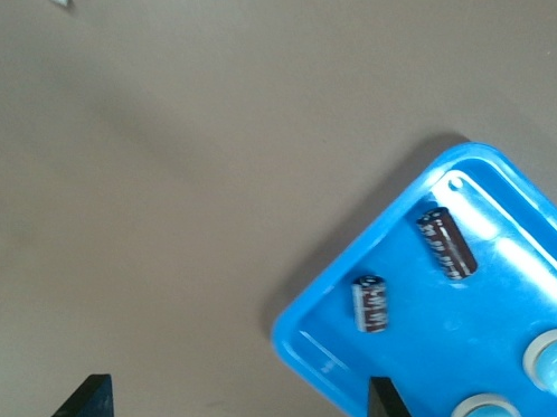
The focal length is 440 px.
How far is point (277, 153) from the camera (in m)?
0.391
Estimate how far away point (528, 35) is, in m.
0.352
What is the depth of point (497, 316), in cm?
41.4
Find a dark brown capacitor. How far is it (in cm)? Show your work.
Pixel: (439, 228)
Edge pixels: (429, 210), (466, 277)
Size in the image = √((466 - 429)² + (277 - 210)²) = 77 px
Real size ≈ 6.6 cm
Depth = focal length · real size / size in the image = 440 · 6.6 / 77 = 37.7 cm
